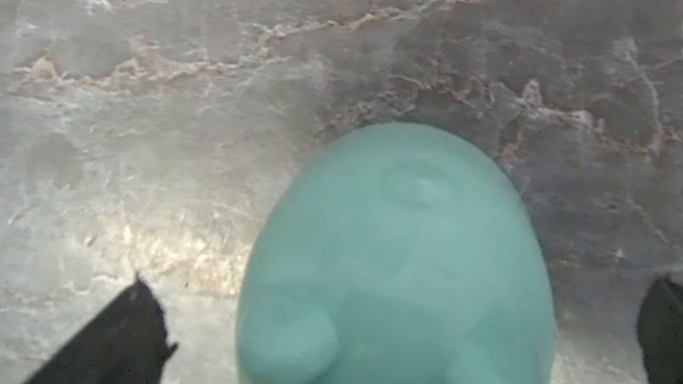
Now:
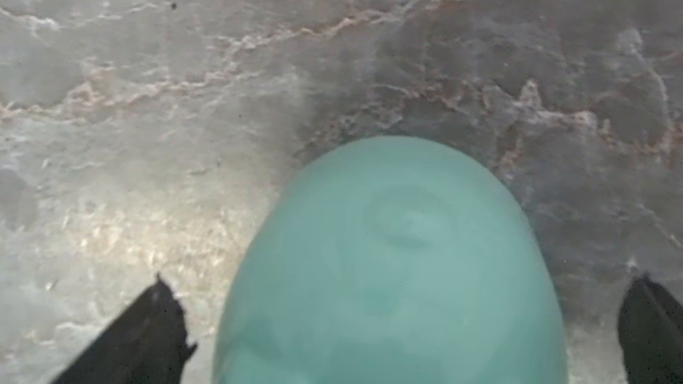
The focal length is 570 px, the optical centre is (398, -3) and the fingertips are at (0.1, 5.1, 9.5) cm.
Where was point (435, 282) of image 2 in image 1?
[439, 246]
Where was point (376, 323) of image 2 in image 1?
[385, 278]
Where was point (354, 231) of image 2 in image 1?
[369, 194]
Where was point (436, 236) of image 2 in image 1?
[442, 202]
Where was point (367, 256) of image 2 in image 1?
[380, 215]
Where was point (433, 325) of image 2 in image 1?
[435, 283]
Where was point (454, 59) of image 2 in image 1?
[464, 56]
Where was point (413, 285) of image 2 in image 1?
[419, 247]
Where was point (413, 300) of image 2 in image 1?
[418, 262]
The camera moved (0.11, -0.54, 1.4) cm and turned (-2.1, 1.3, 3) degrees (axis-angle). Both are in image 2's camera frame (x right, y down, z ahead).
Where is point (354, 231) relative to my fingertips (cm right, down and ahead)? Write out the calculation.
Match in image 1: (369, 194)
Lens distortion: small
Without the rotation = (369, 194) rotated by (2.1, -1.3, -3) degrees = (366, 173)
Shift in y = 173 - 231 = -58 px
Pixels from centre = 173 - (-3) = 176 px
Depth = (focal length · move down - pixels from centre · move ahead) / shift = (570 · (-0.54) - 176 · 1.4) / (-58) = (-307.8 - 246.4) / (-58) = -554.2 / (-58) = 9.6 cm
Right of the camera ≈ -0.7 cm
Down from the camera ≈ 3.7 cm
From the fingertips = (right, down, depth) - fingertips = (-0.7, 3.7, 9.6) - (0.1, 5.1, 9.5) = (-0.8, -1.4, 0.1) cm
If I closed now, would that point be between the fingertips? maybe
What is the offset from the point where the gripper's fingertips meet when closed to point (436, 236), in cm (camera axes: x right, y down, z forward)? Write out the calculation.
Match in image 1: (442, 202)
Lens distortion: small
Without the rotation = (442, 202) rotated by (2.1, -1.3, -3) degrees = (439, 176)
Shift in y = 176 - 236 = -60 px
Pixels from centre = 176 - (-3) = 179 px
Depth = (focal length · move down - pixels from centre · move ahead) / shift = (570 · (-0.54) - 179 · 1.4) / (-60) = (-307.8 - 250.6) / (-60) = -558.4 / (-60) = 9.3 cm
Right of the camera ≈ 0.6 cm
Down from the camera ≈ 3.6 cm
From the fingertips = (right, down, depth) - fingertips = (0.6, 3.6, 9.3) - (0.1, 5.1, 9.5) = (0.5, -1.5, -0.2) cm
If I closed now, would that point be between the fingertips? maybe
